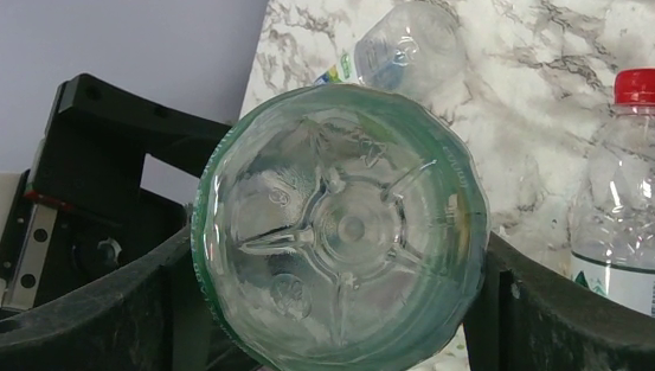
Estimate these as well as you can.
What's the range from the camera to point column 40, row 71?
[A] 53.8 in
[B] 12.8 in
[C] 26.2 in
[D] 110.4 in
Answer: [C] 26.2 in
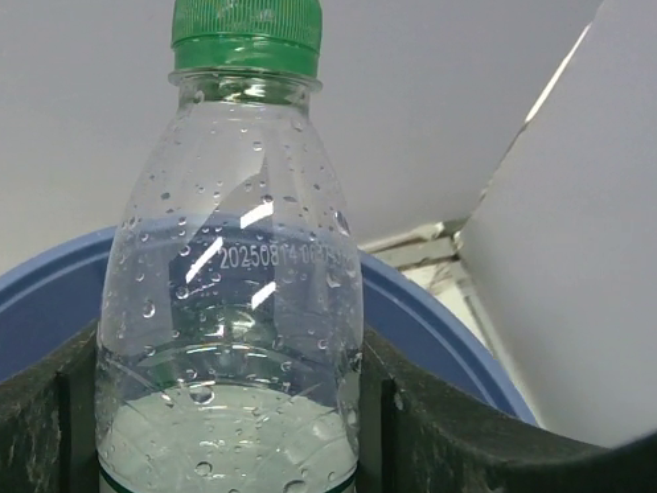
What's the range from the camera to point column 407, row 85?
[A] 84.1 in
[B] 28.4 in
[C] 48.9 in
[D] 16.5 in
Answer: [D] 16.5 in
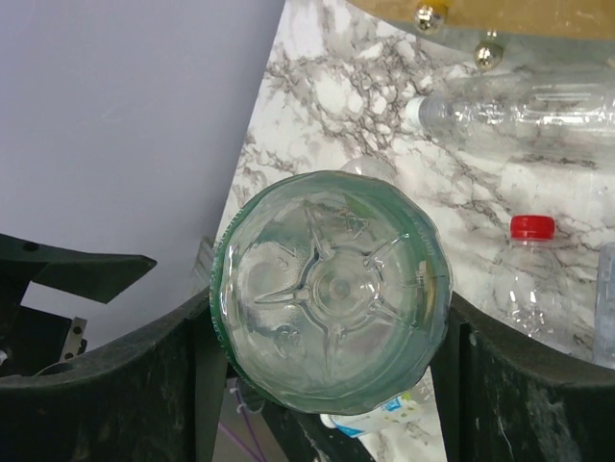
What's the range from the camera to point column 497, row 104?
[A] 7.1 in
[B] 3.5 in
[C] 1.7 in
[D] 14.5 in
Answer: [D] 14.5 in
